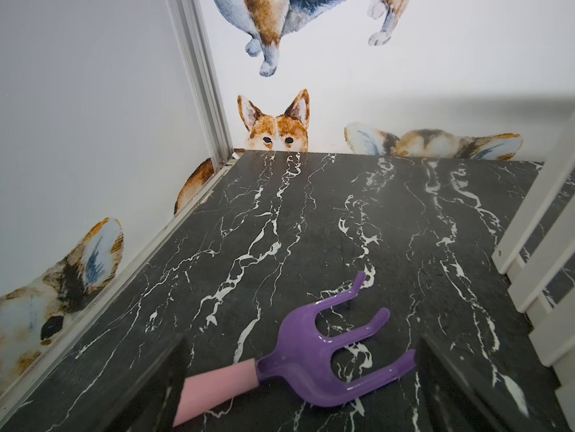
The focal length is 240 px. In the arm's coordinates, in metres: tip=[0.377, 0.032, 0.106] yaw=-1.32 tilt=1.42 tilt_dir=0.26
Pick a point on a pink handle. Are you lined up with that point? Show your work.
Pink handle: at (211, 387)
Going straight down, the gripper lands at: (311, 431)
Offset right in the image ≈ -0.066 m
Offset up in the image ≈ 0.019 m
Image right, in the arm's axes = (cos(yaw), sin(yaw)) = (cos(-1.32), sin(-1.32)) = (0.248, -0.969)
Image up, in the arm's axes = (-sin(yaw), cos(yaw)) = (0.969, 0.248)
Move = offset right × image right + offset up × image up = -0.066 × (0.248, -0.969) + 0.019 × (0.969, 0.248) = (0.002, 0.069) m
Goal = tip + move = (0.377, 0.032) + (0.002, 0.069) = (0.379, 0.101) m
Distance to move = √(0.002² + 0.069²) = 0.069 m
Lined up (within 0.02 m)? 0.069 ≥ 0.02, so no
